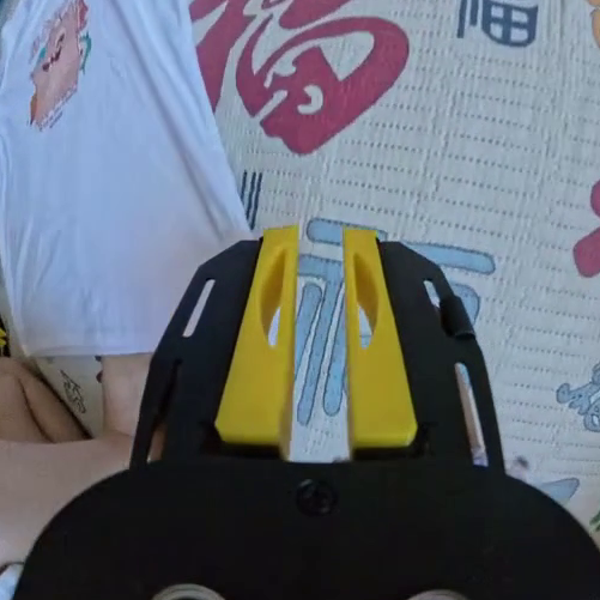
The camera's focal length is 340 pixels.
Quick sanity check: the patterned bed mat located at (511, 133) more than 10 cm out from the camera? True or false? true
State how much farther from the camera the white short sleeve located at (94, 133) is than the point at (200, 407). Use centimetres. 22.2 cm
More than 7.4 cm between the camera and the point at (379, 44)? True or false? true
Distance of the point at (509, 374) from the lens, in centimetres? 18.6 cm
